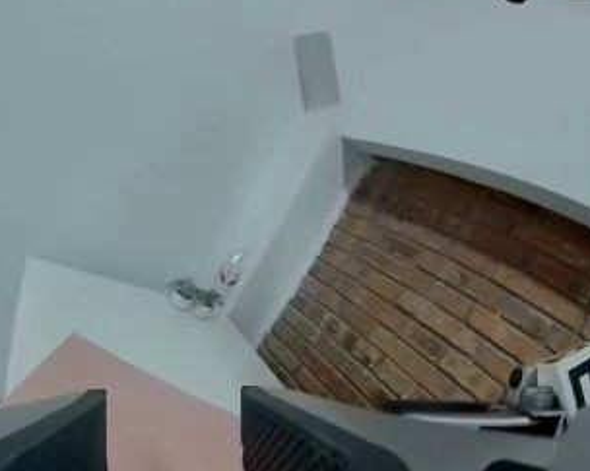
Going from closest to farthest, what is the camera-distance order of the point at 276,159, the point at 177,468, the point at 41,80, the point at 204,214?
1. the point at 177,468
2. the point at 41,80
3. the point at 204,214
4. the point at 276,159

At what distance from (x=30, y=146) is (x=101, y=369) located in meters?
0.553

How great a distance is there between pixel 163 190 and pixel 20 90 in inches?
17.58

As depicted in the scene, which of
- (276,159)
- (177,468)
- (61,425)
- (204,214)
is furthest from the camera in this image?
(276,159)

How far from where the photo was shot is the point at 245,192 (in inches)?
36.80

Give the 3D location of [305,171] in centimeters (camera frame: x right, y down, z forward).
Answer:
(3.5, -18.9, 90.1)

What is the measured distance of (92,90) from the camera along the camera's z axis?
0.533m

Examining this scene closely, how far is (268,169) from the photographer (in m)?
0.965

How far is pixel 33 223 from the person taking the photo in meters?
0.522

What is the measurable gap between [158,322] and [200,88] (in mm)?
622

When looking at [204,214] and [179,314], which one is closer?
[179,314]

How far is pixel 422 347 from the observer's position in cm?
75.1

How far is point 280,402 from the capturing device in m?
0.084

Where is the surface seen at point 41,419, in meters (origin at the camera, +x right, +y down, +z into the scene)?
(-0.059, 0.048, 0.047)

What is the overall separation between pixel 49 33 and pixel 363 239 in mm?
1003

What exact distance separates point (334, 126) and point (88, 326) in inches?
33.60

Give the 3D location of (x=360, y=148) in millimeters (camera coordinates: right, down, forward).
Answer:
(209, -268, 953)

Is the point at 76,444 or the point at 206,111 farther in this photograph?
the point at 206,111

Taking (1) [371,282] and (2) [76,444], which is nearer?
(2) [76,444]

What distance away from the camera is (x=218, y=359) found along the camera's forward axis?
2.021ft

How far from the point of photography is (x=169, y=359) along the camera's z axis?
0.497m

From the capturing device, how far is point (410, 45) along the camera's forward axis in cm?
87.7

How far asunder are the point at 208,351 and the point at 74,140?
601 mm
